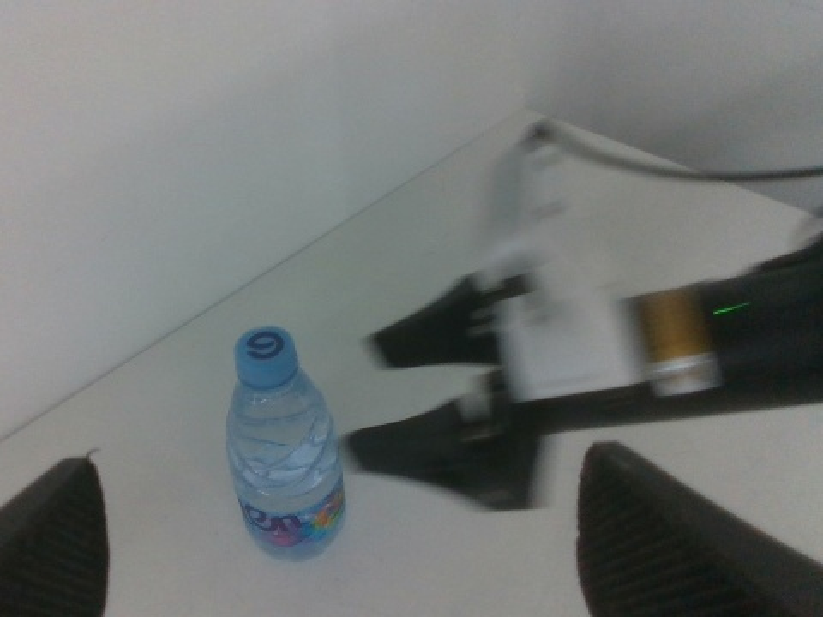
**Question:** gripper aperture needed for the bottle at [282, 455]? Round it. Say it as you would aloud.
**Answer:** Six centimetres.

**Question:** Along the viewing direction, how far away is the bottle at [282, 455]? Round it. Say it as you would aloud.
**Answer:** Forty-one centimetres.

